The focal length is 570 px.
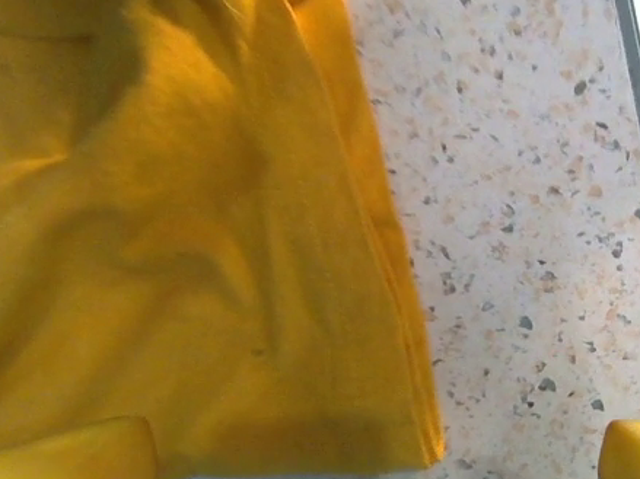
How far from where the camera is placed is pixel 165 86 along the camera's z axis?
0.137 m

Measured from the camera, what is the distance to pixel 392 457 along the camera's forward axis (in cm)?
14.3

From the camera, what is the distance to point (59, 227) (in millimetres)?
150

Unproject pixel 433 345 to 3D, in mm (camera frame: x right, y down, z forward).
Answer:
(30, 28, 145)

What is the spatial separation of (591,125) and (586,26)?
23 mm

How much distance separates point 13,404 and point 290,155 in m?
0.119

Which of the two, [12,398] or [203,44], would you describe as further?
[12,398]

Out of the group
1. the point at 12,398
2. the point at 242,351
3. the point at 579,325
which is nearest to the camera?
the point at 579,325

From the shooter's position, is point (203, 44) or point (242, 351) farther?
point (242, 351)

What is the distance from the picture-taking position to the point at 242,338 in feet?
0.517

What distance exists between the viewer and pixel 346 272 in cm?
14.5

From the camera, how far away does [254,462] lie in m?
0.157

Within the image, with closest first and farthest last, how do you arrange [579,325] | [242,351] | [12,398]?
[579,325], [242,351], [12,398]

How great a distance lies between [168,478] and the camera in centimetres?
16.6

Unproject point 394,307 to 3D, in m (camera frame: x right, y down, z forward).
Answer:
(0.019, 0.017, 0.140)

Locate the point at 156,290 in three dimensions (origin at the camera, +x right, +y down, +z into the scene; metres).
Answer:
(-0.045, 0.014, 0.163)

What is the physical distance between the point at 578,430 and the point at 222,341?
0.096 metres

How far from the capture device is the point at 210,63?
0.459 feet

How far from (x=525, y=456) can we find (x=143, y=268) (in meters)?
0.114

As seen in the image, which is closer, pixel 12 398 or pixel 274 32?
pixel 274 32

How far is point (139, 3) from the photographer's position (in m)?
0.131

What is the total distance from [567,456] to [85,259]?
137mm

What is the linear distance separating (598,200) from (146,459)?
11.1 centimetres
